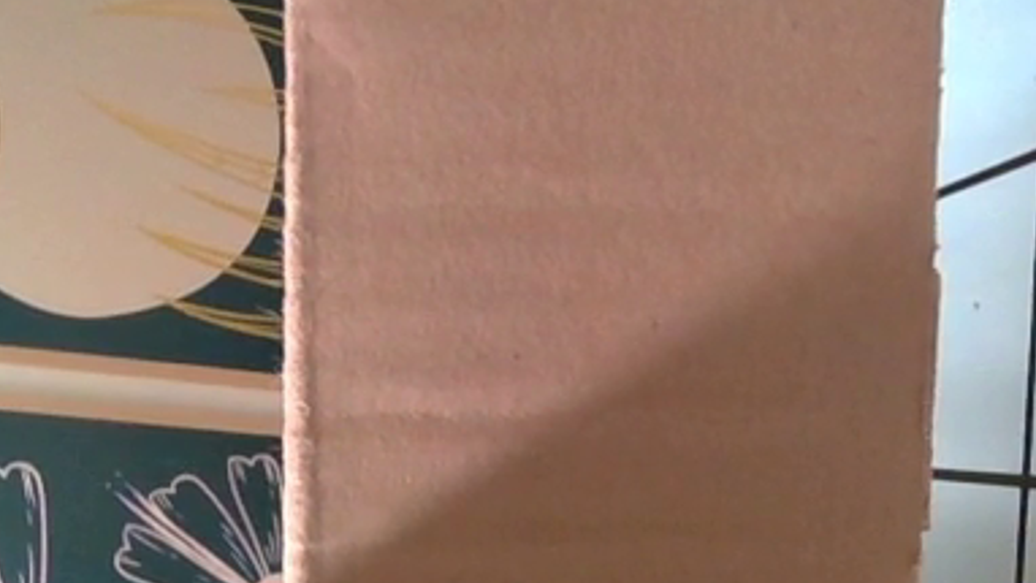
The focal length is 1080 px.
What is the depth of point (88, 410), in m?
0.72
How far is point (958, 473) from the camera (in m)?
0.35
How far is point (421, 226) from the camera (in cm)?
7.0
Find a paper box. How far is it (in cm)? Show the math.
Position in the image: (614, 193)
Edges: (290, 480), (927, 485)
Size in pixels = sqrt((927 - 290)^2 + (485 - 480)^2) = 637 px
Physical size: about 4.3 cm
Distance from the camera = focal length * physical size / size in pixels = 1080 * 4.3 / 637 = 7.3 cm
